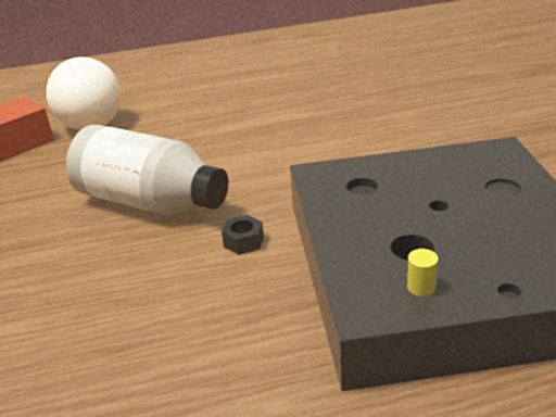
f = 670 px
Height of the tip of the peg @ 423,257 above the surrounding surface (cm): 2
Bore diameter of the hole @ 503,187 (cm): 2
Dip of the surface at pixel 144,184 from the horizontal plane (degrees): 70
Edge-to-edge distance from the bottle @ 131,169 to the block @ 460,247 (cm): 5
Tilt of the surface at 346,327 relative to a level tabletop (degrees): 0
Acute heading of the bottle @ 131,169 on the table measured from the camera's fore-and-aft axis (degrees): 59
